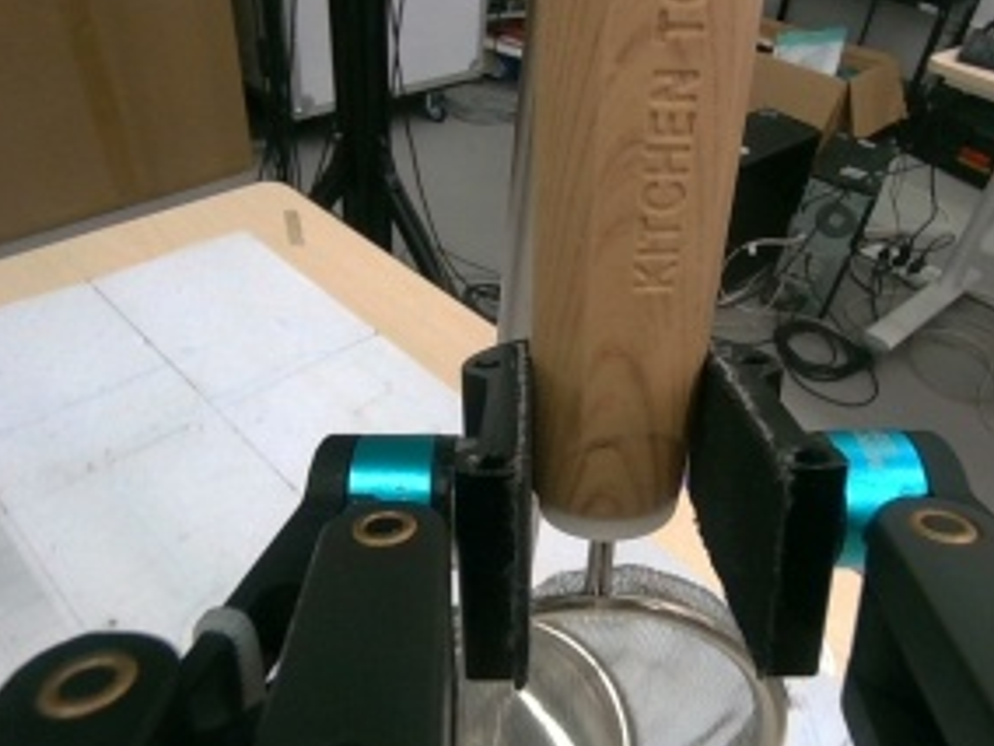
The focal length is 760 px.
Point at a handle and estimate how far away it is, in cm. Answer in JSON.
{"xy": [645, 22], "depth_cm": 7.9}
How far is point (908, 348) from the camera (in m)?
1.77
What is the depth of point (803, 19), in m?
2.90
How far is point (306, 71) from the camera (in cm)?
195.4
